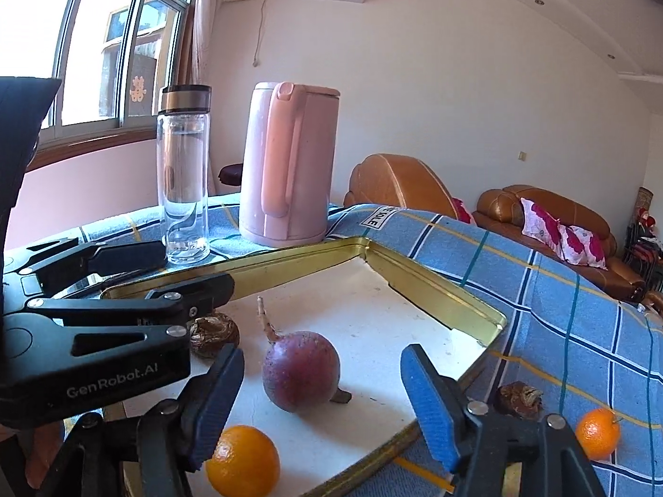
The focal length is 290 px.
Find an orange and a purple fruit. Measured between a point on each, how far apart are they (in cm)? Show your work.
Orange: at (244, 463), depth ≈ 10.5 cm
Purple fruit: at (301, 371), depth ≈ 14.8 cm
Gap across the image ≈ 3.9 cm
Depth gap = 14.8 - 10.5 = 4.3 cm
Total distance = √(gap across the image² + depth gap²) = √(3.9² + 4.3²) = 5.8 cm
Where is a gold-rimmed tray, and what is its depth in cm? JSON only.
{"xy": [439, 282], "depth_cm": 26.9}
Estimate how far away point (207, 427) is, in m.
0.073
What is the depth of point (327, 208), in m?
0.433
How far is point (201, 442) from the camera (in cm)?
6.7
